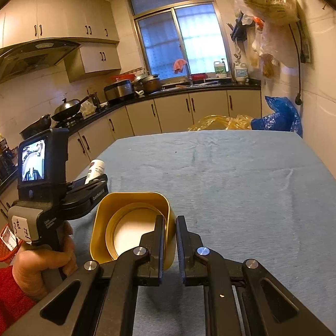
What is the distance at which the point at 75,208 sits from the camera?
0.447 ft

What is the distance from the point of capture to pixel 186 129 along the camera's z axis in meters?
1.639

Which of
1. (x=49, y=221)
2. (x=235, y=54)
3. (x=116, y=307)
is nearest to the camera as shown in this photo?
(x=116, y=307)

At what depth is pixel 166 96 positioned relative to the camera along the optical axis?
149.2 cm

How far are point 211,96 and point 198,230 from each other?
1437 millimetres

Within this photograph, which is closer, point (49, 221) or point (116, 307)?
point (116, 307)

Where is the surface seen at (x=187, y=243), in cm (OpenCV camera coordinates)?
(1.1, 4.1, 7.8)

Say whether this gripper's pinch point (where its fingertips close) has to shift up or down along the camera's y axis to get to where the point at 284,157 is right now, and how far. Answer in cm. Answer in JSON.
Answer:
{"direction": "up", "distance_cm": 7.5}

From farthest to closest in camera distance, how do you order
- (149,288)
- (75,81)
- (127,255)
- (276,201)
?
(75,81), (276,201), (149,288), (127,255)

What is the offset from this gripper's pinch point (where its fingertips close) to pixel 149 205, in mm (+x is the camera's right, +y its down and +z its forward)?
(-16, -14, 4)

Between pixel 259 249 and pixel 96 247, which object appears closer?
pixel 96 247

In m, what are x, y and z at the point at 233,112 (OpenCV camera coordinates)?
(0.633, -0.541, 1.384)

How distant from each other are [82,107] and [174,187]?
1.635 meters

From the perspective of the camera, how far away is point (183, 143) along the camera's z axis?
470mm

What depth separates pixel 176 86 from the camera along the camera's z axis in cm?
164.6

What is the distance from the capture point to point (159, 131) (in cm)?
173.6

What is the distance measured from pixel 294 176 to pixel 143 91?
6.710ft

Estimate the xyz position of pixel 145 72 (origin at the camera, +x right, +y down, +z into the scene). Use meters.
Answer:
(-0.307, -1.327, 1.886)

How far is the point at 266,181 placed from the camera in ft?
0.874

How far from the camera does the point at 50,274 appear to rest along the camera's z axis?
0.348 feet

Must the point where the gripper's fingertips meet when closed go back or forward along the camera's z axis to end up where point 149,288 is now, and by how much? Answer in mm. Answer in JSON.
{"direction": "forward", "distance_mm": 24}

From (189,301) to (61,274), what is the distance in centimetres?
15.0

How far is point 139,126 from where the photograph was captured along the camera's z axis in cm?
176.9

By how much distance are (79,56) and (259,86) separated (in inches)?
73.01

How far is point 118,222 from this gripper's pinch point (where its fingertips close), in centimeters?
4.6

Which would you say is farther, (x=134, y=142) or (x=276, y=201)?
(x=134, y=142)

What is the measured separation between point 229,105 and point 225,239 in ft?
4.764
